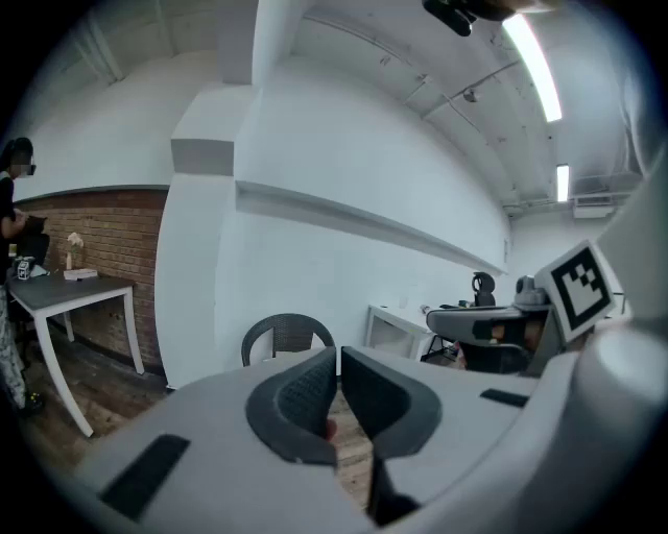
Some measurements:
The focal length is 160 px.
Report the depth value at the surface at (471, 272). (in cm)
~205.7 cm.
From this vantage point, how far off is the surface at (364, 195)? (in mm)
~1103 mm.
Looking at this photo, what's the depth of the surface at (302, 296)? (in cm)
~110.5 cm.
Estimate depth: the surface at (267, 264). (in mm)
~1013 mm.
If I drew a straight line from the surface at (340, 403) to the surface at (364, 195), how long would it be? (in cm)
~164.4 cm.
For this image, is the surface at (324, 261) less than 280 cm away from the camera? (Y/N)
Y.
